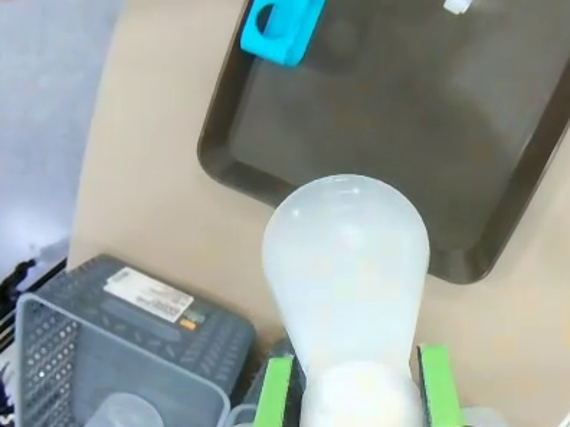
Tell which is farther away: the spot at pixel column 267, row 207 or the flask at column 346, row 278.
spot at pixel column 267, row 207
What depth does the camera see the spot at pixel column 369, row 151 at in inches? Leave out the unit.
18.1
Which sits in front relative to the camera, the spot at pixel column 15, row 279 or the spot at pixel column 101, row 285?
spot at pixel column 101, row 285
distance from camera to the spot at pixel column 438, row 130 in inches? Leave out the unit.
17.3
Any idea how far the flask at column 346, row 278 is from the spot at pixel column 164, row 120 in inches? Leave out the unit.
13.9
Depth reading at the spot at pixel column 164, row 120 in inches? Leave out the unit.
19.5
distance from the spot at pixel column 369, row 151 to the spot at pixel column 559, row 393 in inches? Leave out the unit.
13.5
